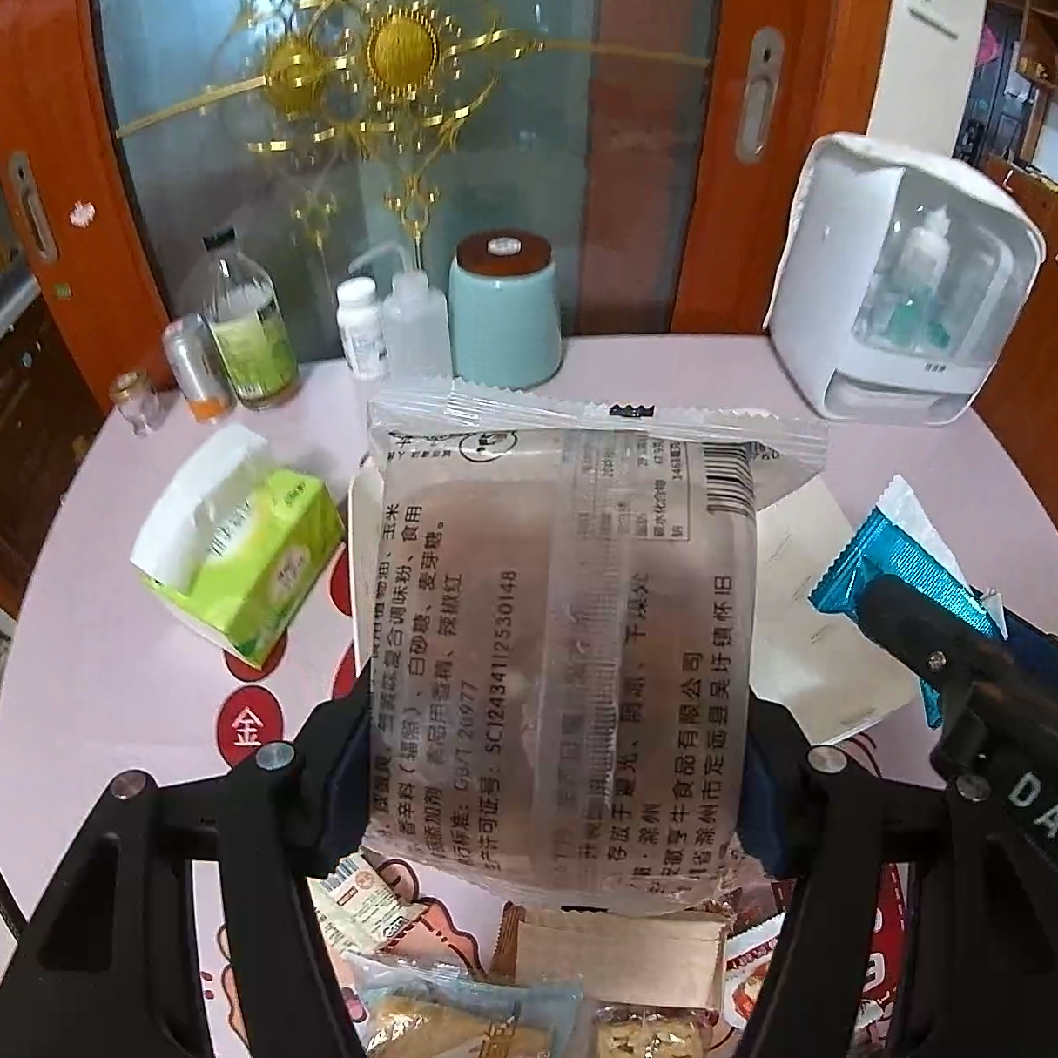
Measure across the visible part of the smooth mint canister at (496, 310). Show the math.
True size ~ 9.9 cm
Edges: (449, 314), (559, 306)
Size in the image = sqrt((559 - 449)**2 + (314 - 306)**2) = 110 px
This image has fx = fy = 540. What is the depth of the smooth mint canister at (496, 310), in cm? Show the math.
Depth = focal length * true size / size in the image = 540 * 9.9 / 110 = 48.6 cm
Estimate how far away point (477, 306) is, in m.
0.440
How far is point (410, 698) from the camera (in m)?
0.085
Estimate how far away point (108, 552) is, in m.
0.380
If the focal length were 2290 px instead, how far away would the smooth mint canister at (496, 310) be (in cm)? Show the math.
Depth = focal length * true size / size in the image = 2290 * 9.9 / 110 = 206.1 cm
